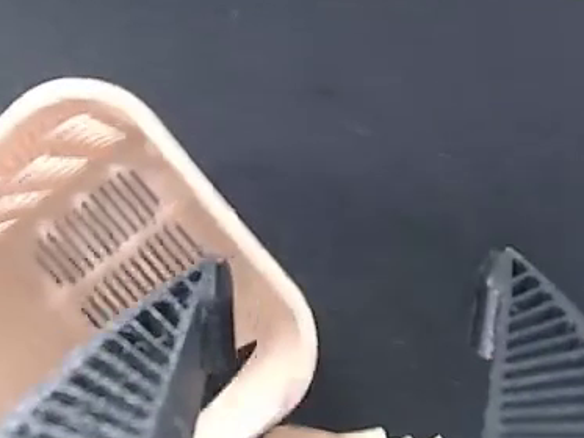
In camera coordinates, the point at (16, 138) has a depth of 162 mm.
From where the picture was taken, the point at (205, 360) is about 123 mm away.
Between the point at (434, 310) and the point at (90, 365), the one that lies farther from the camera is the point at (434, 310).
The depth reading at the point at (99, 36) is 363 mm.
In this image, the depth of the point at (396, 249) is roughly 307 mm.
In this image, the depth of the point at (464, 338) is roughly 290 mm.
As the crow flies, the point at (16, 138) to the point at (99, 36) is 218 mm.
